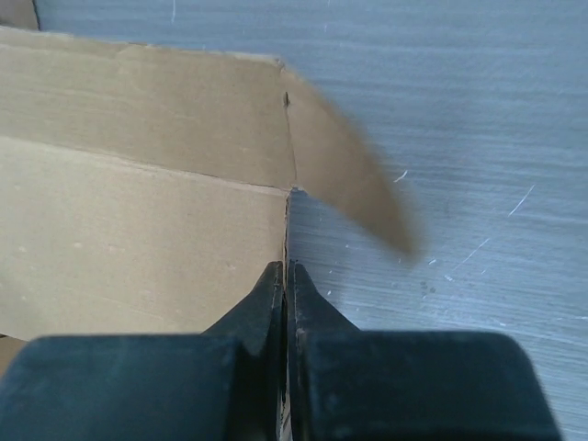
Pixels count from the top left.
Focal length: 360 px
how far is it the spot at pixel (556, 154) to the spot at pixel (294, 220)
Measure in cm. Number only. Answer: 20.9
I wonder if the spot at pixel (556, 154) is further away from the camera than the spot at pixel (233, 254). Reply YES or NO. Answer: YES.
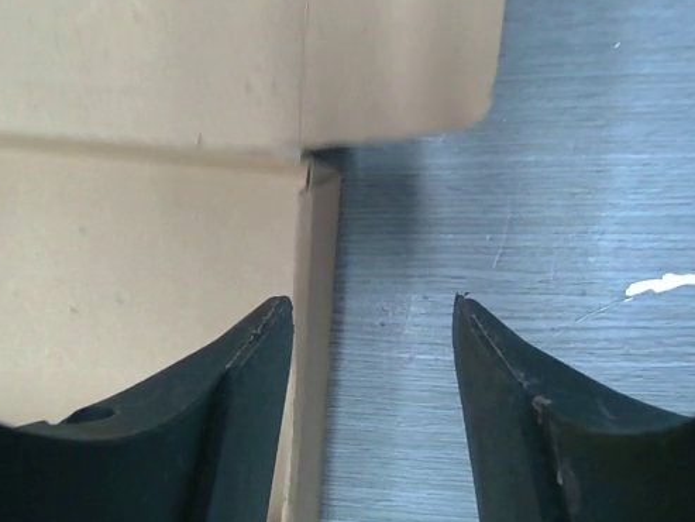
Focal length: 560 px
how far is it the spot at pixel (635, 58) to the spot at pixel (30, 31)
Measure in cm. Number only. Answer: 21.1
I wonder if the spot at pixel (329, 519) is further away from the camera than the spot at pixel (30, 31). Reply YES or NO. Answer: YES.
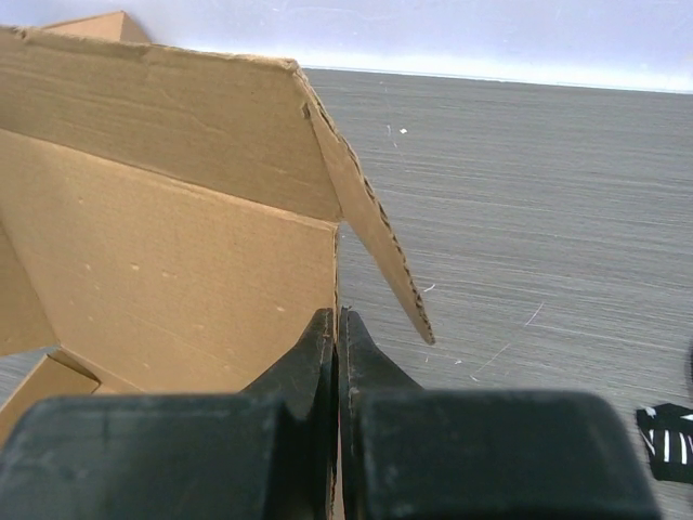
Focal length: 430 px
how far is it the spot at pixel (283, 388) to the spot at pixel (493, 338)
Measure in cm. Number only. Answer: 31.6
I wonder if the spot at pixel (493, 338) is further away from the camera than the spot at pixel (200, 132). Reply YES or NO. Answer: YES.
